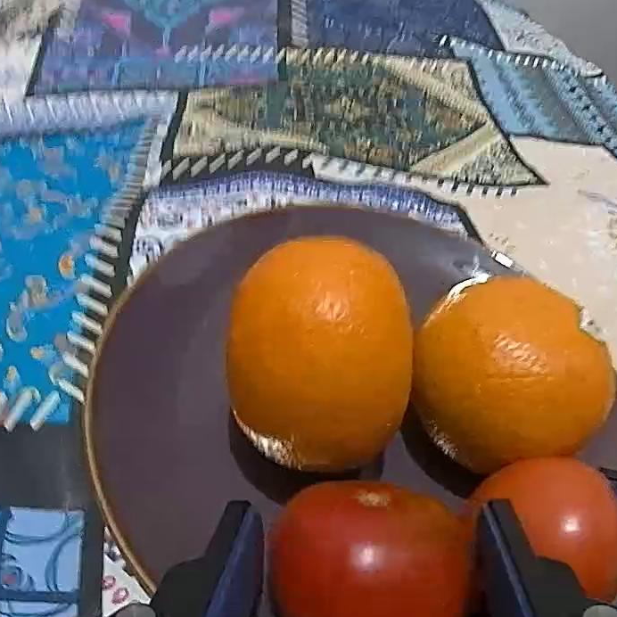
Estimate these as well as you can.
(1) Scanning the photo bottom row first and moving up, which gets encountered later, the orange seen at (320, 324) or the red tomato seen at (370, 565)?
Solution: The orange
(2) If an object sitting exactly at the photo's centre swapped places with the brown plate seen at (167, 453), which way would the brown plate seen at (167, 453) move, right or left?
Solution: Right
